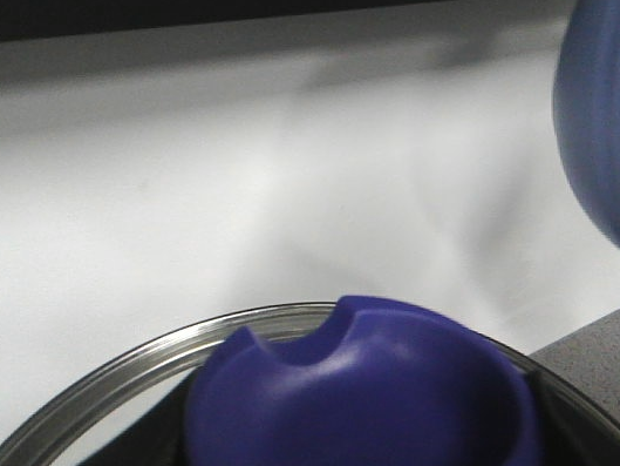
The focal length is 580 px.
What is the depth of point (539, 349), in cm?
50.4
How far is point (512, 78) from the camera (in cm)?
35.5
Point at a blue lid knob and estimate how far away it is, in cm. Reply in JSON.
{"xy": [381, 430], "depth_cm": 10.2}
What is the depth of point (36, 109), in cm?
22.1
